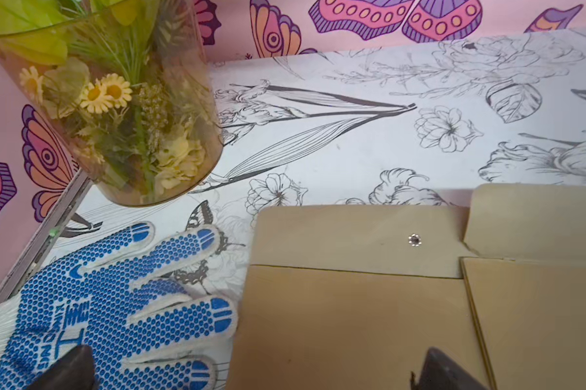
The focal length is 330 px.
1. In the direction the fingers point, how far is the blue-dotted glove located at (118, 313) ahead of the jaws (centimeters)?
around 11.0 cm
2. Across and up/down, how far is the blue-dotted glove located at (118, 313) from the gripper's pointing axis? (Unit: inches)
4.0 in left, then 4.0 in down
